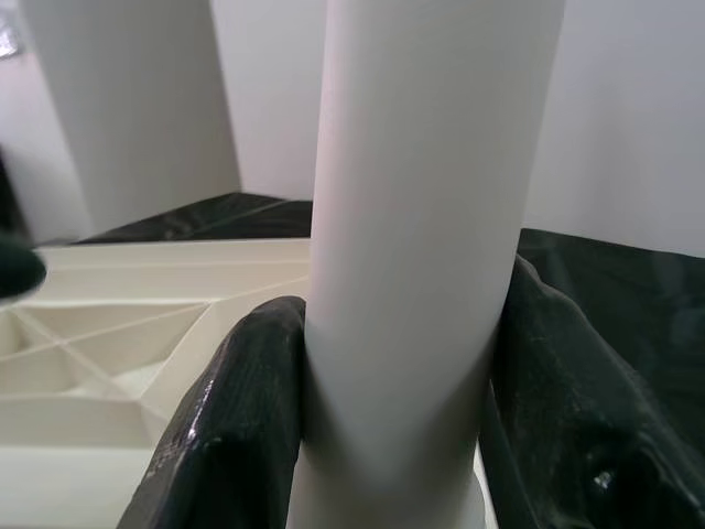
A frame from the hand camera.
what depth is point <509, 138> at -> Roughly 64 mm
camera to point <457, 290> distance pls -> Roughly 67 mm
Taking 200 mm as the threshold, is point <262, 341> beyond it from the camera? (Y/N) -> N
Distance of point <437, 107> from camera < 90 mm? (Y/N) -> Y
Has point <174, 425> got more than 30 mm of space between it and the camera? (Y/N) -> Y
